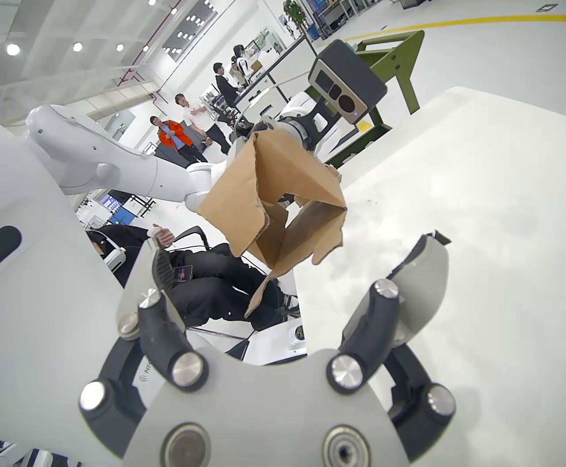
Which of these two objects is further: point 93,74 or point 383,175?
point 93,74

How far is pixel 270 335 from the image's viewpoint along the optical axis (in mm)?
765

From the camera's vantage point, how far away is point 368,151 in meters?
0.608

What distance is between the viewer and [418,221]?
1.261ft

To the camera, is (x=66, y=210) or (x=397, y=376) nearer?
(x=397, y=376)

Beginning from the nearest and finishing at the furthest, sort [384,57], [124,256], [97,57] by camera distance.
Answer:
1. [384,57]
2. [124,256]
3. [97,57]

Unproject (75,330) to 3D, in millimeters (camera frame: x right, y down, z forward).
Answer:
(-215, 114, 229)

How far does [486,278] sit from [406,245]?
12.7cm

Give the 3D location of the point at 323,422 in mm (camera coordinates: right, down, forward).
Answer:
(13, 47, 49)

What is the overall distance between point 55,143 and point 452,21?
11.942 feet

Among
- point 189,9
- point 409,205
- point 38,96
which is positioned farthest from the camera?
point 189,9

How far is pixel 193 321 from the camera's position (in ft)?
3.113

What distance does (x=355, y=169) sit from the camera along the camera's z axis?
60.5 centimetres

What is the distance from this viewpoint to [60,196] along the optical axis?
0.817 feet

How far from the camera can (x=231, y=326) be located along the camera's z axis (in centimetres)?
145.3

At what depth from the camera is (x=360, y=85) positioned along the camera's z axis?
16.7 cm

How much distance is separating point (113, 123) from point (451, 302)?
7.132m

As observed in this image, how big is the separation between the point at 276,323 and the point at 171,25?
7406 mm

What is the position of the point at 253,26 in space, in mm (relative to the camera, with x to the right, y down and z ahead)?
(-387, -5149, 5094)

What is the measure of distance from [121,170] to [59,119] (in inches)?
4.44

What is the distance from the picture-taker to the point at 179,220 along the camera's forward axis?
3.657 meters

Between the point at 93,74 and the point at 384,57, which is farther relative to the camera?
the point at 93,74

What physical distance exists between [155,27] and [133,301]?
763.7cm
